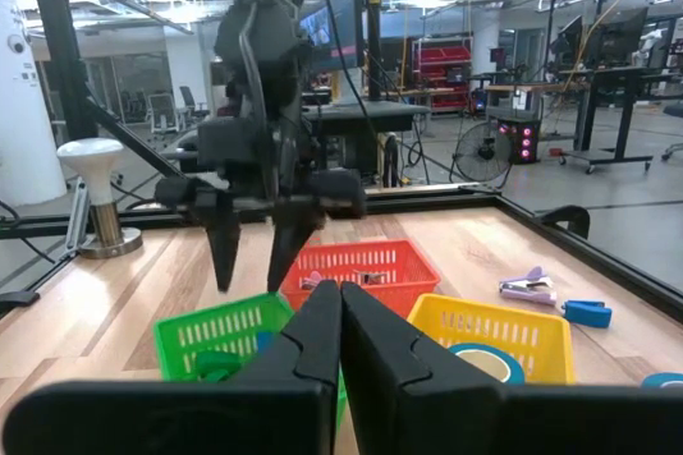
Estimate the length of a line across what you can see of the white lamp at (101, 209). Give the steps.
Physical size ≈ 18.1 cm
Opposite edges: (87, 139), (111, 255)
Size in the image = sqrt((111 - 87)^2 + (255 - 139)^2) = 118 px
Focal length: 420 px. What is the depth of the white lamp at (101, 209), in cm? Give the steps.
Distance = focal length * physical size / size in the image = 420 * 18.1 / 118 = 64.4 cm
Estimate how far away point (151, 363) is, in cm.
39.1
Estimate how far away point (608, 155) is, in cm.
352.4
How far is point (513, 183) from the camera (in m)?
3.312
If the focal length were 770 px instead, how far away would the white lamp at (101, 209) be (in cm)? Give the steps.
Distance = focal length * physical size / size in the image = 770 * 18.1 / 118 = 118.1 cm
